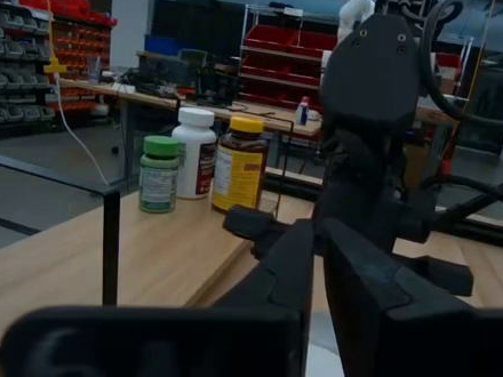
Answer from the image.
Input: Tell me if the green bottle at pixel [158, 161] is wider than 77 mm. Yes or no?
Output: no
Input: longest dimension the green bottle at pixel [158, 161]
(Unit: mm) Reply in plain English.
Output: 99 mm.
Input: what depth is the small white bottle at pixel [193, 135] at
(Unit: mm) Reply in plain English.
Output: About 529 mm.
